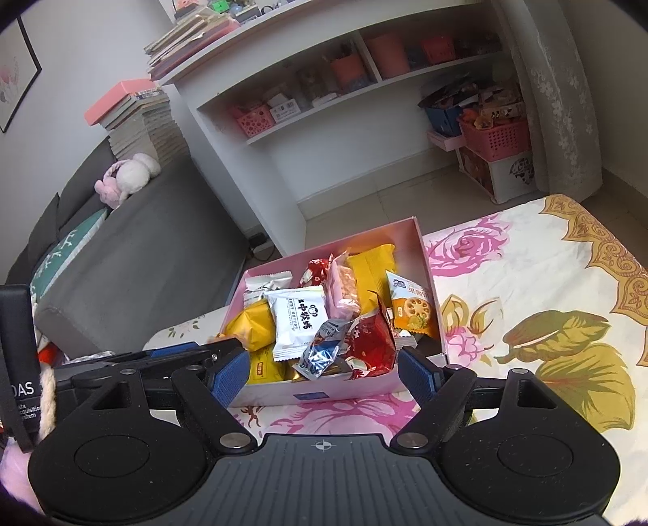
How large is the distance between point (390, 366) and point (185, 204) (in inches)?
35.52

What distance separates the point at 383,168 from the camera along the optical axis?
3.738 ft

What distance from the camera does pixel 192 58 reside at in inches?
18.94

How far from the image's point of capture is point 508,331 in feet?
0.752

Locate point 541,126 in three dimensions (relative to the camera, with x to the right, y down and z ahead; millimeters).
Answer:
(531, -377, 529)

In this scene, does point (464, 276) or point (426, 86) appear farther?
point (426, 86)

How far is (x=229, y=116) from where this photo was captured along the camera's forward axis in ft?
2.655

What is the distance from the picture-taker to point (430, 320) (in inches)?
9.71

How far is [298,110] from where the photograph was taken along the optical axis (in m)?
0.877

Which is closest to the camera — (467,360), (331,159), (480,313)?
(467,360)

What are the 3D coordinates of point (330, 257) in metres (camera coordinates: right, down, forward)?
(0.006, -0.026, 0.355)

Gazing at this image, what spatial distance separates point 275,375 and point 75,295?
48.0 centimetres

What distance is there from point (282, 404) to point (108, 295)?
1.657 ft

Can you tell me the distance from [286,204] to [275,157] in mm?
203

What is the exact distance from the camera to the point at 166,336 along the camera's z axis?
48.3 centimetres

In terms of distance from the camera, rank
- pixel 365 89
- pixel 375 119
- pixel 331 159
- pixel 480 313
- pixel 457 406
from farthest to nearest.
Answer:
1. pixel 331 159
2. pixel 375 119
3. pixel 365 89
4. pixel 480 313
5. pixel 457 406

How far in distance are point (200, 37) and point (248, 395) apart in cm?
68.0

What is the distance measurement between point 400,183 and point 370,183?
123 millimetres

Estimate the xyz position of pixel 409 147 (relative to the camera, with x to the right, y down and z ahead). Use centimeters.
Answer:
(33.4, -52.3, 108.5)

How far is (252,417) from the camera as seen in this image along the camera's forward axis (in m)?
0.289

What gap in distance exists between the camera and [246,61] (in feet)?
1.820

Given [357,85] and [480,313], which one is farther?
[357,85]

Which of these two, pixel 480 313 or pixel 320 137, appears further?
pixel 320 137
